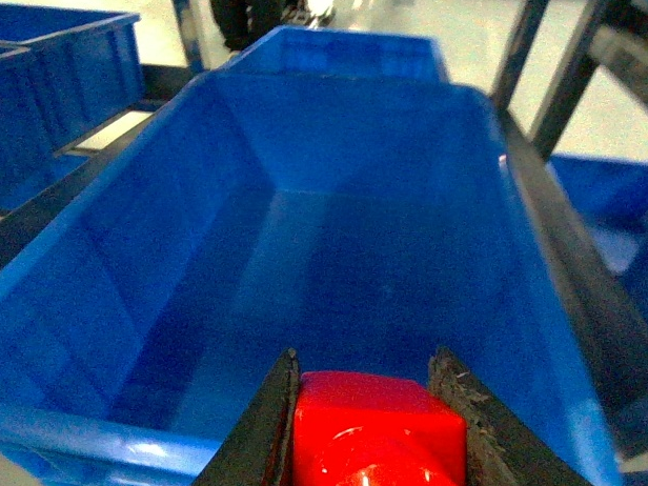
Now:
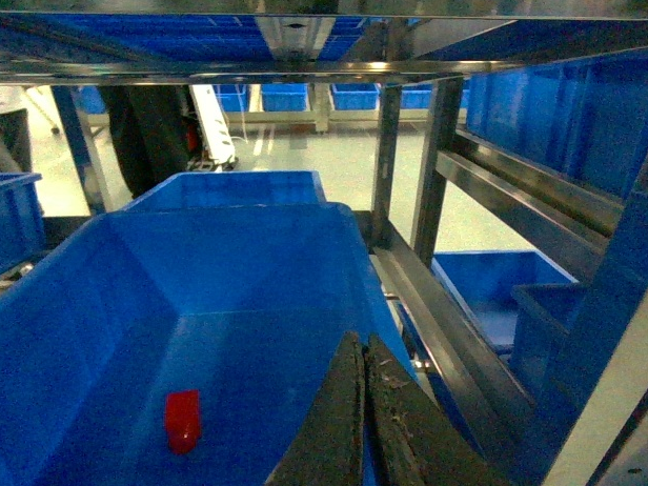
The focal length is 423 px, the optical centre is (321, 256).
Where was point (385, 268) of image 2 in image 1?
hidden
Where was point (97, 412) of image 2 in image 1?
[200, 276]
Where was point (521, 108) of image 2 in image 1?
out of view
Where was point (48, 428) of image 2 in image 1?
[160, 286]
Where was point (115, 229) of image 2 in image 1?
[219, 91]
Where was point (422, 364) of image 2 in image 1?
hidden
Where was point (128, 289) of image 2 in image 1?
[230, 157]
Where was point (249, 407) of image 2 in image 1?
[344, 298]
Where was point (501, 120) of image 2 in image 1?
out of view
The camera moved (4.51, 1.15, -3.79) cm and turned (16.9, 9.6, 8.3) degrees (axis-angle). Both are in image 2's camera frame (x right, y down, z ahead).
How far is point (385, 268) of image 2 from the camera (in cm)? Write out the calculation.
In image 1: hidden, so can't triangulate
Depth by eye ≈ 88.9 cm
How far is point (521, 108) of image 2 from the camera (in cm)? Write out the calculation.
In image 1: out of view, so can't triangulate
Depth by eye ≈ 75.8 cm
